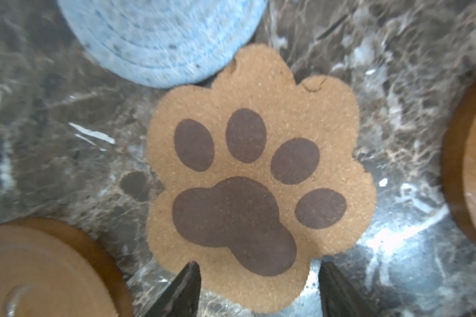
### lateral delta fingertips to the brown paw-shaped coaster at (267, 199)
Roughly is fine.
5 mm right

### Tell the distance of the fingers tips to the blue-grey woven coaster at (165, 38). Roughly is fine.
114 mm

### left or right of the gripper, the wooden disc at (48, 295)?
left

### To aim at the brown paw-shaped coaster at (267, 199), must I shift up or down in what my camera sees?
up

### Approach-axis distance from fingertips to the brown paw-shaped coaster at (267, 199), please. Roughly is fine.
19 mm

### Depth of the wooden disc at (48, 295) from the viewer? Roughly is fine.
111 mm

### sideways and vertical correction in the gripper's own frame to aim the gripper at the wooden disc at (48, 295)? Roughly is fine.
120 mm left, 25 mm down

